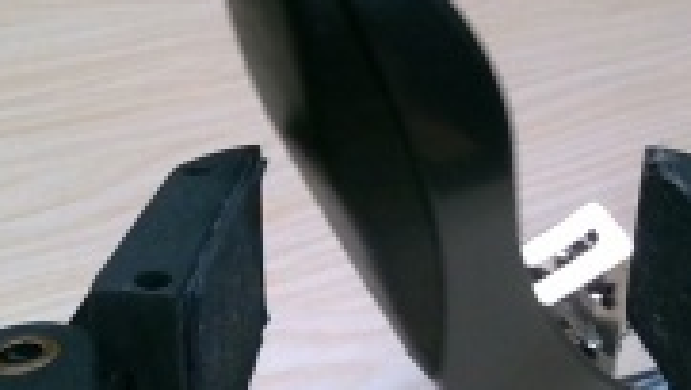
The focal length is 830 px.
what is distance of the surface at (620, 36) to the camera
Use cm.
Approximately 50.0 centimeters.
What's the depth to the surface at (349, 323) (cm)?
Approximately 31.3 centimeters.
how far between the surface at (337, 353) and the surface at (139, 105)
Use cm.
Approximately 15.6 centimeters.
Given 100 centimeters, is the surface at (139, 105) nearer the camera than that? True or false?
True.
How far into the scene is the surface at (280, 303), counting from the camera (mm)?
Approximately 314 millimeters.
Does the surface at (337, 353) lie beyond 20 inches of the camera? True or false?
False.
